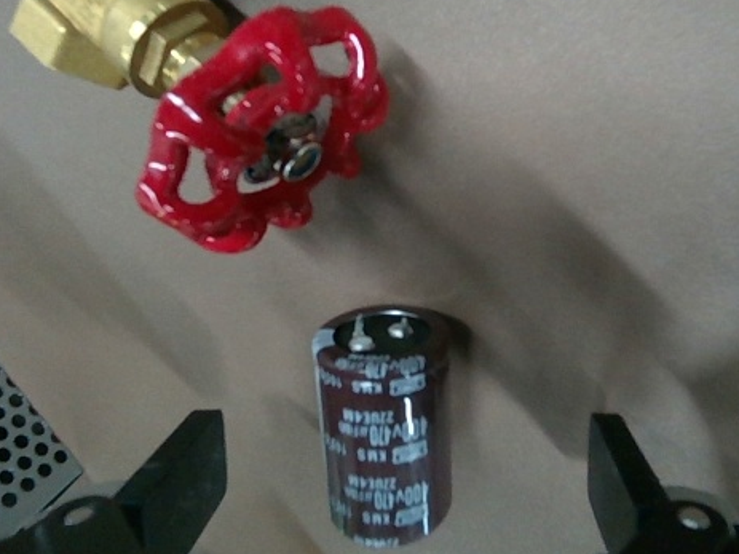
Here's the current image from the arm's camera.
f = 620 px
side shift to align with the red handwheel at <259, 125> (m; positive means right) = -0.020
